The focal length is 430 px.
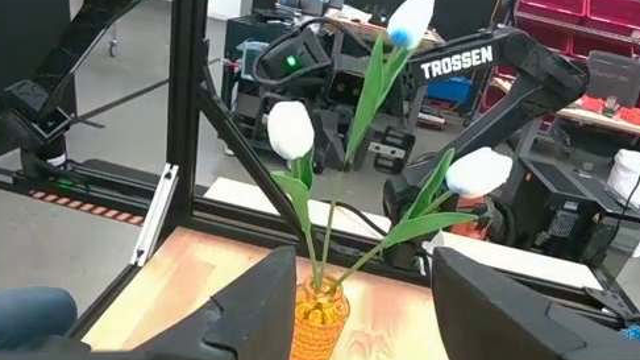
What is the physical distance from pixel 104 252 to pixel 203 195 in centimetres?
132.2

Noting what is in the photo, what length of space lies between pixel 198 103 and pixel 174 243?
0.703 ft

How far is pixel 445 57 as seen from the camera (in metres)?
0.554

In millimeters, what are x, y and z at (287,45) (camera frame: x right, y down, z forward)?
(-40, -166, 531)

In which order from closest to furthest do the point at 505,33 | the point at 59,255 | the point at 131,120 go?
1. the point at 505,33
2. the point at 59,255
3. the point at 131,120

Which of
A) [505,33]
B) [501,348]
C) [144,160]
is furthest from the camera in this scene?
[144,160]

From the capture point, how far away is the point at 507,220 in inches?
90.13

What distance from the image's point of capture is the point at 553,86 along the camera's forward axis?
56.5 centimetres

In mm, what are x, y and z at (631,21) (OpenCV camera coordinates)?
(2797, -1419, 3794)

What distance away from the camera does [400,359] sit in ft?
1.732

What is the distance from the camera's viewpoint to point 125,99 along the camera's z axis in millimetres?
3396

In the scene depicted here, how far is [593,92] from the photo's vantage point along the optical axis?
10.447 ft

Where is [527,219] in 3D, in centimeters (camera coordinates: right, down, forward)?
(109.1, 20.9, 222.0)

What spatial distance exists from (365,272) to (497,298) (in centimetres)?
61.2

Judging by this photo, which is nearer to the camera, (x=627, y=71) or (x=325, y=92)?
(x=325, y=92)

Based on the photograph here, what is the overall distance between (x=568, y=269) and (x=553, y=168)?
187.8 centimetres

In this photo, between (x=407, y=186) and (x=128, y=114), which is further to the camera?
(x=128, y=114)

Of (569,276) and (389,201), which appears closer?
(389,201)

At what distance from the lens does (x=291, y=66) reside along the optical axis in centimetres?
53.2

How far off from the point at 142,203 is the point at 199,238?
0.373 ft

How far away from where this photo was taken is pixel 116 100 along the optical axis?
3328 millimetres

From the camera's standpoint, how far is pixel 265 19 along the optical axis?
2.701 metres

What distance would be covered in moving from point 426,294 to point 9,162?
2.527 m
